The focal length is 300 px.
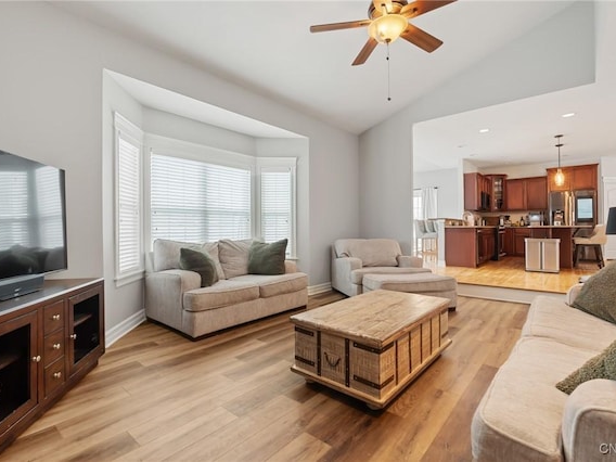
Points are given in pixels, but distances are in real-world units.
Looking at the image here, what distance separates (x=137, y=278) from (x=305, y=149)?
2.95m

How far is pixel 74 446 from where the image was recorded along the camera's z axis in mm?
1423

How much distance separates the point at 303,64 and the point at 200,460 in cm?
376

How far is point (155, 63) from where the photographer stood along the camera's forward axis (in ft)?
9.42

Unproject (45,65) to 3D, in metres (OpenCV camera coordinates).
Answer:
(-1.96, -1.23, 2.14)

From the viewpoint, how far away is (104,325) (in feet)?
7.80

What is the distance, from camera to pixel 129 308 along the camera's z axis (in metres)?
3.08

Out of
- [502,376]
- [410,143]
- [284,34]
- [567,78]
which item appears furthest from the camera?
[410,143]

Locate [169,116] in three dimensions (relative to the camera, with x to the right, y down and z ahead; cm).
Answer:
(-173, -142, 364)

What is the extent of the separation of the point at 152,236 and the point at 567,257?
824cm

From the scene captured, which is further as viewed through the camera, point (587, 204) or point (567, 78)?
point (587, 204)

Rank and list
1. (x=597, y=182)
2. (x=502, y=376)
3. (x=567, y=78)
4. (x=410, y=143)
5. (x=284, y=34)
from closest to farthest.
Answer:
(x=502, y=376), (x=284, y=34), (x=567, y=78), (x=410, y=143), (x=597, y=182)

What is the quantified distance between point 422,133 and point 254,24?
3.72 meters

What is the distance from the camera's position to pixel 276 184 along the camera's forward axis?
15.4ft

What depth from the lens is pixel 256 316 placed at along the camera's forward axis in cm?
326

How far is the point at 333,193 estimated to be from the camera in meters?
5.10

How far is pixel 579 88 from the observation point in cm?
374

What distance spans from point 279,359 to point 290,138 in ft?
11.0

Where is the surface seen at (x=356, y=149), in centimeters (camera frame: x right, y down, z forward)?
(89, -154, 565)

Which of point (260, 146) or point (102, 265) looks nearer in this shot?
point (102, 265)

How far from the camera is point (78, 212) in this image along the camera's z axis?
92.9 inches

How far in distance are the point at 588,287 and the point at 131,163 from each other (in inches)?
164
